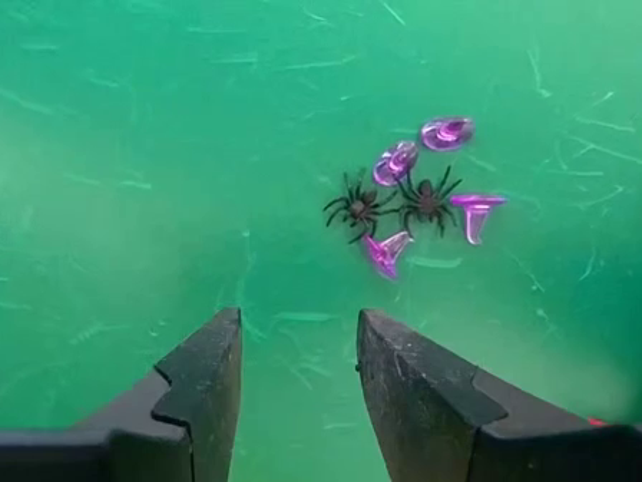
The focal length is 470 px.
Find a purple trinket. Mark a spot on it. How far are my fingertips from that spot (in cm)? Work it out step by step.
Where the fingertips would meet: pixel (311, 335), depth ~ 10.9 cm
Purple trinket: pixel (477, 202), depth ~ 21.2 cm
Forward = object depth - fingertip depth = 21.2 - 10.9 = 10.3 cm
Right of the fingertips ~ 8.6 cm
Down from the fingertips ~ -4.3 cm
Distance = sqrt(forward**2 + right**2 + down**2) = sqrt(10.3**2 + 8.6**2 + (-4.3)**2) = 14.1 cm
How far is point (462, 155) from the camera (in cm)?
21.2
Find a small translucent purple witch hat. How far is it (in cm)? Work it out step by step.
Position in the image: (446, 134)
Edges: (420, 134), (472, 134)
Apparent span = 472 - 420 = 52 px
Physical span ~ 2.3 cm
Distance from the camera = focal length * physical span / apparent span = 470 * 2.3 / 52 = 20.8 cm
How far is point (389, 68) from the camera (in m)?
0.21
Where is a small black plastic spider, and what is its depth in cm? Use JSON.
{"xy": [357, 202], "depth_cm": 21.4}
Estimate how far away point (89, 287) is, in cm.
22.2
